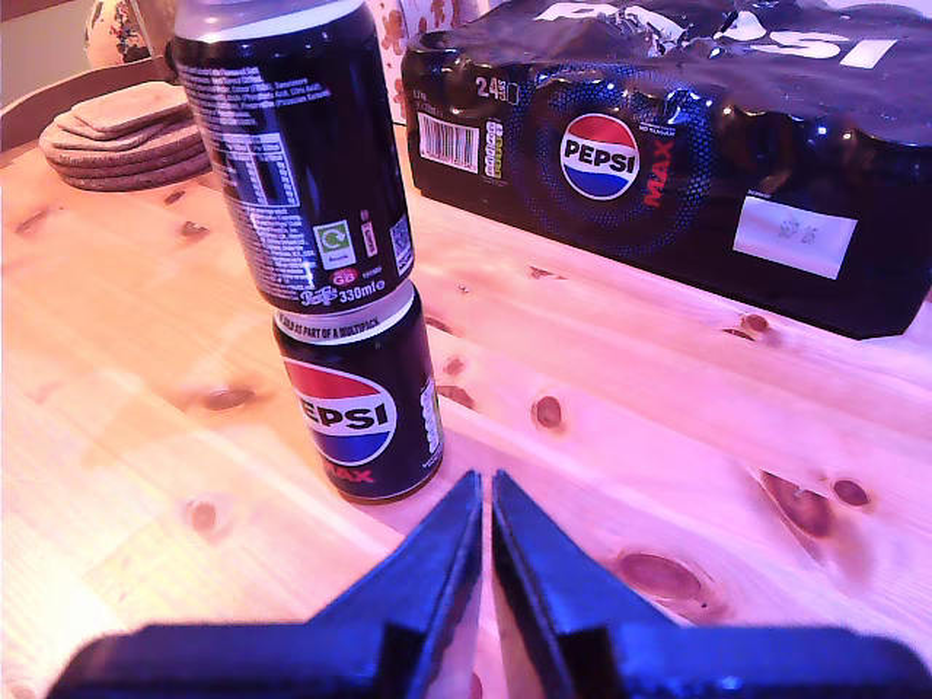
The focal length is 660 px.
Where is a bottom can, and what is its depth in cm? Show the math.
Location: (364, 385)
Endpoints: (303, 413), (433, 381)
Apparent size = √((433 − 303)² + (413 − 381)²) = 134 px
True size ≈ 6.0 cm
Depth = focal length × true size ÷ apparent size = 660 × 6.0 ÷ 134 = 29.6 cm
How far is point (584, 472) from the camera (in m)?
0.333
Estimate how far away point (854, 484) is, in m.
0.317
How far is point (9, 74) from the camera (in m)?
0.900
